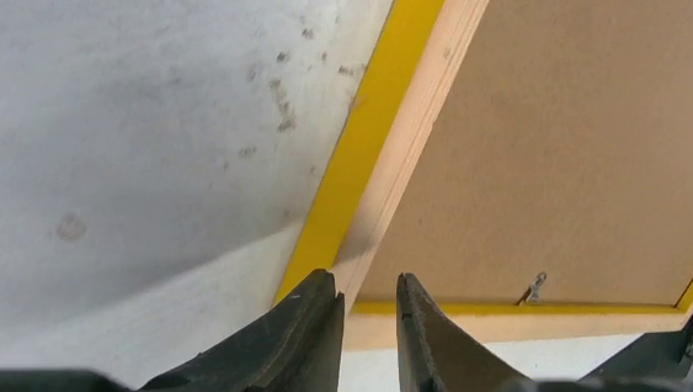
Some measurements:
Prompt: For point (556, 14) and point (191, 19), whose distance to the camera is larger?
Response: point (556, 14)

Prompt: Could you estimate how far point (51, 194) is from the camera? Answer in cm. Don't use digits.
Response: thirteen centimetres

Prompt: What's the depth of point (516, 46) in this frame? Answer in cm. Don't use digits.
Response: seventeen centimetres

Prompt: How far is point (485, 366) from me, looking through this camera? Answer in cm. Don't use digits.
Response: eight centimetres

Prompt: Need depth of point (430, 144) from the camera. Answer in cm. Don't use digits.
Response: seventeen centimetres

